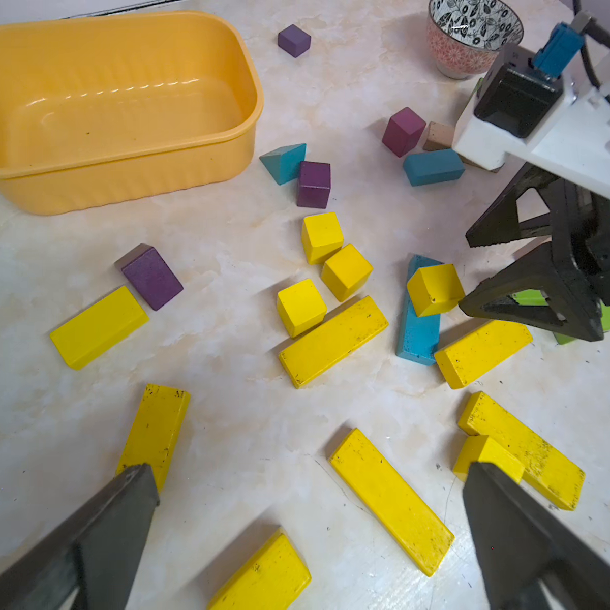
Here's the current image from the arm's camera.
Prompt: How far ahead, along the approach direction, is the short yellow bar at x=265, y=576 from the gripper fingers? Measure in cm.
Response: 4.4

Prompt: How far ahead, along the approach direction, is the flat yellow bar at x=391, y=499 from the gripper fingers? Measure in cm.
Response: 8.5

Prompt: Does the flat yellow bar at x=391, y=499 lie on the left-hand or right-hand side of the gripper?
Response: right

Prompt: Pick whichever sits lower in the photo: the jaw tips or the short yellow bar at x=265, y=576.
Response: The short yellow bar at x=265, y=576

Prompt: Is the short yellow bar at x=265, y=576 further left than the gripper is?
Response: Yes

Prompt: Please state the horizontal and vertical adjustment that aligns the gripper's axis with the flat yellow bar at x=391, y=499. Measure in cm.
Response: right 5.7, down 13.5

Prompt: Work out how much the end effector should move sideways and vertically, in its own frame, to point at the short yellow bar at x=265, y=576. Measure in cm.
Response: left 2.5, down 13.8

